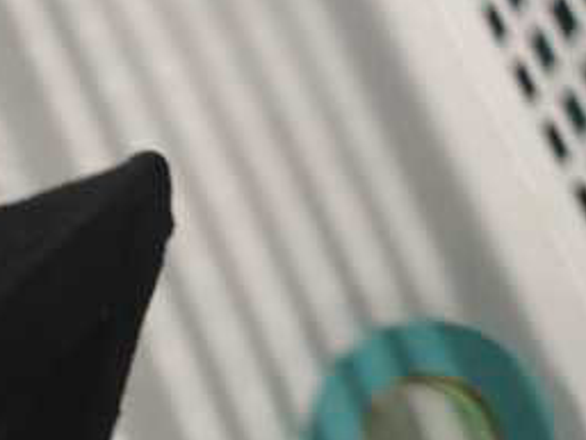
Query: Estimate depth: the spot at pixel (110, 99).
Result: The depth is 0.345 metres.
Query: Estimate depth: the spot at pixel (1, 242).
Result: The depth is 0.121 metres.
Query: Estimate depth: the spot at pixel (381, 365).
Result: The depth is 0.318 metres.
